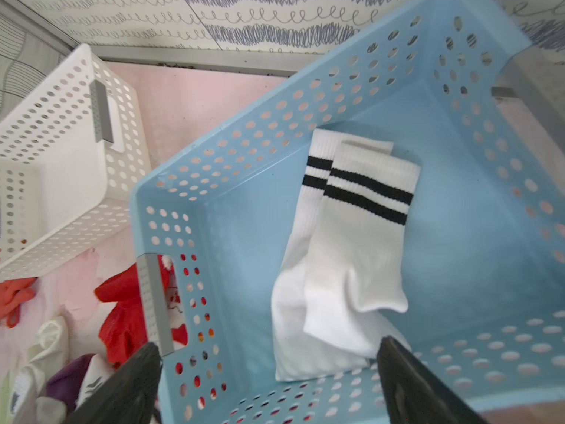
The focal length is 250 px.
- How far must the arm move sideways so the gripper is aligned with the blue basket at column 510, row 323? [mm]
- right by 163 millimetres
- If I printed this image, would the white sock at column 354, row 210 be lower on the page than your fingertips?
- nope
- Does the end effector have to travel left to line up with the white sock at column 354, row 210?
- nope
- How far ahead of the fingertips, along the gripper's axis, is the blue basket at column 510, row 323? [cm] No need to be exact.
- 6 centimetres
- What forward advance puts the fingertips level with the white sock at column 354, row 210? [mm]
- 132 millimetres
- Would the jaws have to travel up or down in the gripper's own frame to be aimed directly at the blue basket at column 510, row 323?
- down
